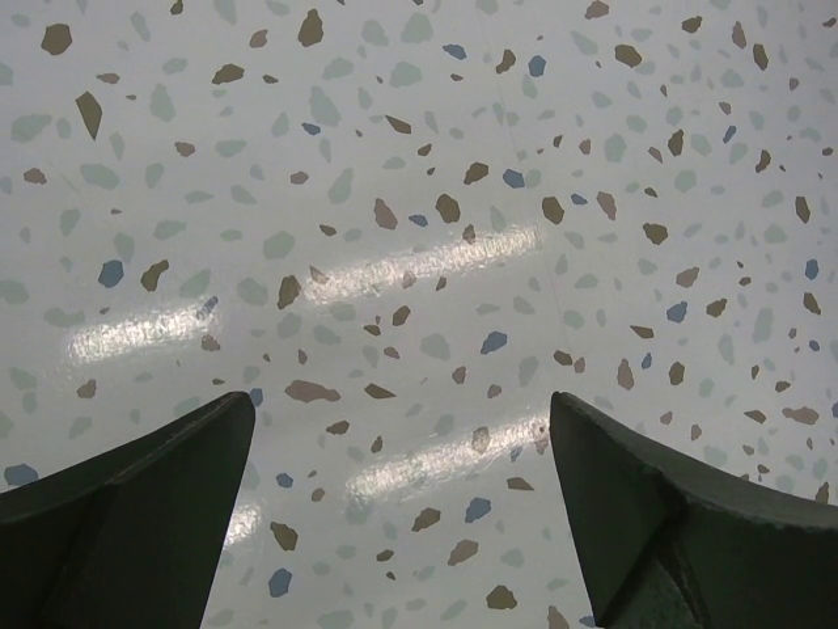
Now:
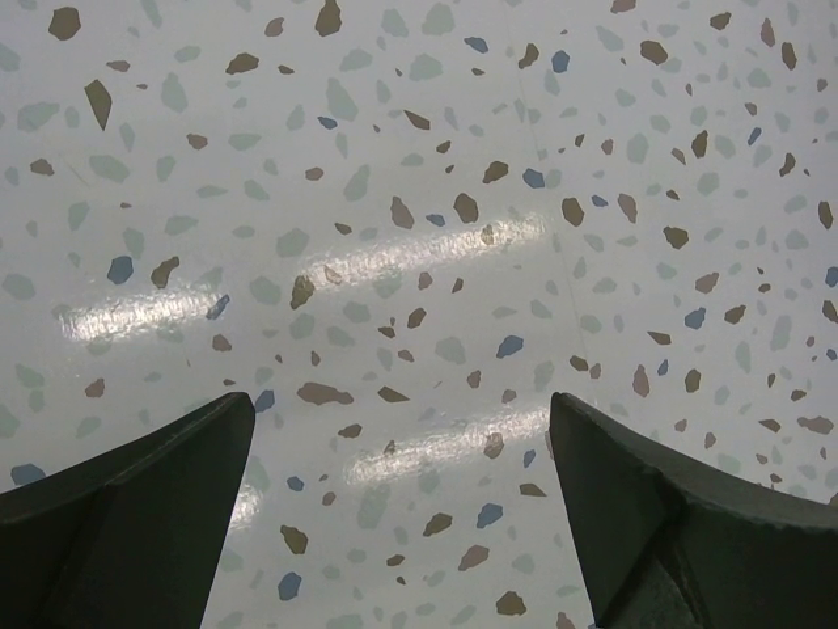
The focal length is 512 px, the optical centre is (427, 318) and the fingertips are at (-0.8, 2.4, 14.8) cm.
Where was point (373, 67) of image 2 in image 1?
[355, 75]
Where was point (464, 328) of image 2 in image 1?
[448, 325]
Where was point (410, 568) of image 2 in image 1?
[400, 562]
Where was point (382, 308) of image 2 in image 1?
[368, 307]
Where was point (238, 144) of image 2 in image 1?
[225, 151]
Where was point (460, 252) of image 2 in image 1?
[443, 250]
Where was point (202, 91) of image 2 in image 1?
[189, 100]
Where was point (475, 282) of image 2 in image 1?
[459, 280]
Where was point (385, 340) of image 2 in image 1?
[371, 337]
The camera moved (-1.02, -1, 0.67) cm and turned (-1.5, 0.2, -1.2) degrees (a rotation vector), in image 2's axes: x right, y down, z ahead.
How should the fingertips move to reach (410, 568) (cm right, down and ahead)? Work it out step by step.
Same point in image 1: (400, 562)
Lens distortion: small
Without the rotation = (400, 562) rotated by (1.5, -0.2, 1.2) degrees = (394, 545)
Parallax in y = 545 - 568 = -23 px
Pixels from centre = 545 - 318 = 227 px
Depth = (focal length * move down - pixels from centre * move ahead) / parallax = (512 * (-1) - 227 * 0.67) / (-23) = (-512 - 152.09) / (-23) = -664.09 / (-23) = 28.9 cm
Right of the camera = (x - centre x) * depth / focal length = (410 - 427) * 28.9 / 512 = -1.0 cm
Down from the camera = (y - centre y) * depth / focal length = (568 - 318) * 28.9 / 512 = 14.1 cm
From the fingertips = (right, down, depth) - fingertips = (-1.0, 14.1, 28.9) - (-0.8, 2.4, 14.8) = (-0.2, 11.7, 14.1) cm
Between the fingers? no
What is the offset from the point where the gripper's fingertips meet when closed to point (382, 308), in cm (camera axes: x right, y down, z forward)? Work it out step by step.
Same point in image 1: (368, 307)
Lens distortion: small
Without the rotation = (368, 307) rotated by (1.5, -0.2, 1.2) degrees = (367, 292)
Parallax in y = 292 - 308 = -16 px
Pixels from centre = 292 - 318 = -26 px
Depth = (focal length * move down - pixels from centre * move ahead) / parallax = (512 * (-1) - (-26) * 0.67) / (-16) = (-512 - (-17.42)) / (-16) = -494.58 / (-16) = 30.9 cm
Right of the camera = (x - centre x) * depth / focal length = (382 - 427) * 30.9 / 512 = -2.7 cm
Down from the camera = (y - centre y) * depth / focal length = (308 - 318) * 30.9 / 512 = -0.6 cm
From the fingertips = (right, down, depth) - fingertips = (-2.7, -0.6, 30.9) - (-0.8, 2.4, 14.8) = (-1.9, -3.0, 16.1) cm
Between the fingers? no
